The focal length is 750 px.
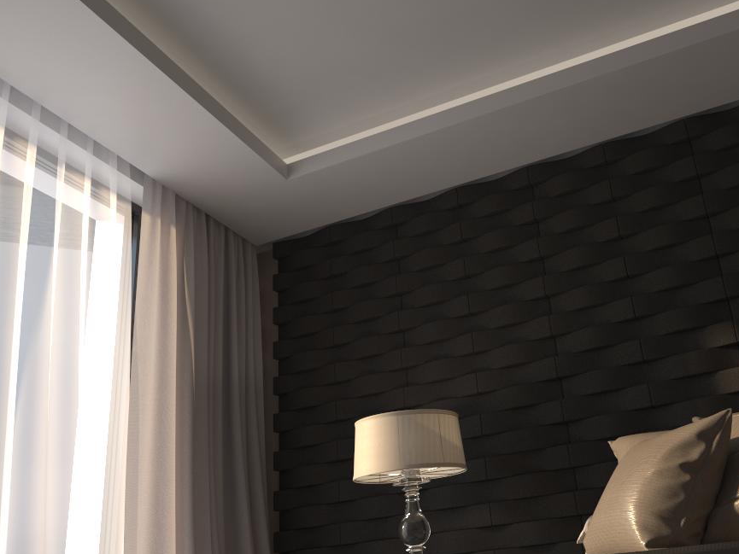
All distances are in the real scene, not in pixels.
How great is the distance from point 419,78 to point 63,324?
1.78 m

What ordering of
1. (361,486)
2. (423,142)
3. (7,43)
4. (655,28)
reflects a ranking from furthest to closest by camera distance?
(361,486) → (423,142) → (655,28) → (7,43)

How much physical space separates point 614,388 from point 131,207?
8.24 ft

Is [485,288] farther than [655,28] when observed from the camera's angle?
Yes

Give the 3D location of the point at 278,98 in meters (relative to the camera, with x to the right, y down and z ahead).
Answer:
(-0.40, -0.81, 3.47)

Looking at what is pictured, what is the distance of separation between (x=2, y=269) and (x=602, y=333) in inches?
94.0

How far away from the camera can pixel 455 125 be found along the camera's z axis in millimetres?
3382

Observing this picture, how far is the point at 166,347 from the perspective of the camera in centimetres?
359

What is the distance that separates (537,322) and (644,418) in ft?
2.17

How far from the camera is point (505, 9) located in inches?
115

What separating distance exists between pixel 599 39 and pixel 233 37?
1.51 meters

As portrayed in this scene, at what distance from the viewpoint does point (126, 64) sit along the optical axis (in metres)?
2.93

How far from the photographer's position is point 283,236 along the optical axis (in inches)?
175

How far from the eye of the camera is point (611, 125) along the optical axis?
3.41 meters

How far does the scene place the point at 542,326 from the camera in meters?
3.46

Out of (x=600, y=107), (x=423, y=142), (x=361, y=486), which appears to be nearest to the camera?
(x=600, y=107)

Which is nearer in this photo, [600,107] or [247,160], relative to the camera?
[600,107]

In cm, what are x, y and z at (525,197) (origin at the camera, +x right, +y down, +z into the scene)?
(79, -40, 373)

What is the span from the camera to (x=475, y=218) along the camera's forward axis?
3.85 m

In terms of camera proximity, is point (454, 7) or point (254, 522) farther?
point (254, 522)

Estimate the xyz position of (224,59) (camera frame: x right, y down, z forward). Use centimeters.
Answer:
(-59, -90, 319)

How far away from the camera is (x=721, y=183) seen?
10.5 feet

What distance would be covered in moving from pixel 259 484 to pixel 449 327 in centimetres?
126
